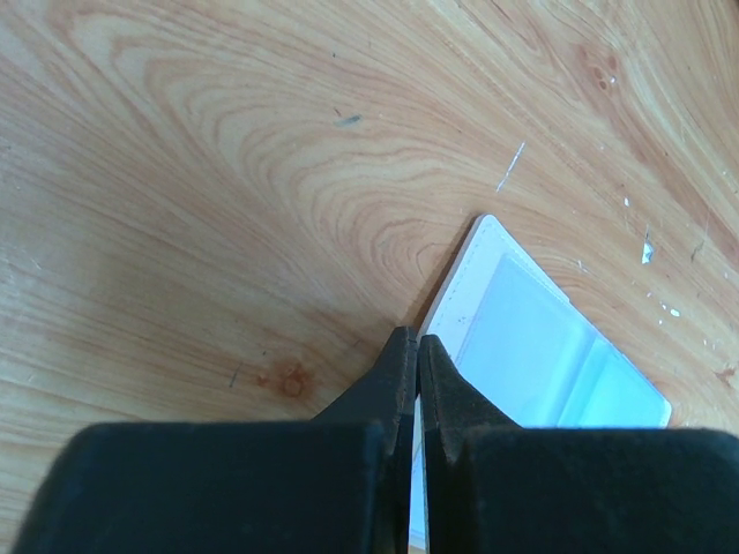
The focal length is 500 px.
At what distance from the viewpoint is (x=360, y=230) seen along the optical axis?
0.148 meters

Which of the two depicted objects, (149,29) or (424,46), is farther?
(424,46)

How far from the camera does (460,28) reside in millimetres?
159

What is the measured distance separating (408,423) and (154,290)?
7.4 centimetres

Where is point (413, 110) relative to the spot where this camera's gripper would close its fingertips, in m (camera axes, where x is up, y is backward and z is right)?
(0.071, -0.005, -0.002)

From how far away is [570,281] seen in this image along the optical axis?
19.5cm

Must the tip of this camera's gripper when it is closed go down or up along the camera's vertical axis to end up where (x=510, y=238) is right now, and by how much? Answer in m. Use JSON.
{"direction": "up", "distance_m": 0.034}

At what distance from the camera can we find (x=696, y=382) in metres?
0.251

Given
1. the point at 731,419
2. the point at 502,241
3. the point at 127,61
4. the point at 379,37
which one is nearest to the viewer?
the point at 127,61

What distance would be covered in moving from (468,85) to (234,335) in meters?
0.107

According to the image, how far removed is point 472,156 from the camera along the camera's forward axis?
6.52 inches

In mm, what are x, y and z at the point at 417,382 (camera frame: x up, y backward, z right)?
(-24, -111, 11)

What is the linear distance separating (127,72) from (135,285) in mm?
48

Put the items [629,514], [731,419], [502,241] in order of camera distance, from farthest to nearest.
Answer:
[731,419] > [502,241] > [629,514]

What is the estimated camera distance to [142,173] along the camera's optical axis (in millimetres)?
121

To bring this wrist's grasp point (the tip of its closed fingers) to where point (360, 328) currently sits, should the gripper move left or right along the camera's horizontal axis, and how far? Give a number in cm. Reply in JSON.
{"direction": "left", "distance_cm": 1.8}

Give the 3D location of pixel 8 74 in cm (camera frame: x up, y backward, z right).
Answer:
(4.1, -10.8, -7.2)

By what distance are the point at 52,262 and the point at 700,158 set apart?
27.0cm

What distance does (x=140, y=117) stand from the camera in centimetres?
12.0

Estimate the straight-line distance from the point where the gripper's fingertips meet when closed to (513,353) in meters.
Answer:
0.047

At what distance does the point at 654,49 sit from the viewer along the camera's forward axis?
0.209 metres

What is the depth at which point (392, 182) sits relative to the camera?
152 mm

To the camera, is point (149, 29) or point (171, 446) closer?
point (171, 446)

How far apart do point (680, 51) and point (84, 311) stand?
0.849ft

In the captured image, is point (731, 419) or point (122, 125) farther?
point (731, 419)

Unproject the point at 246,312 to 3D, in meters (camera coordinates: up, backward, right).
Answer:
(-0.009, -0.135, -0.032)

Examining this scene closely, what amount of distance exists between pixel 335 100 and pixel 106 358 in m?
0.087
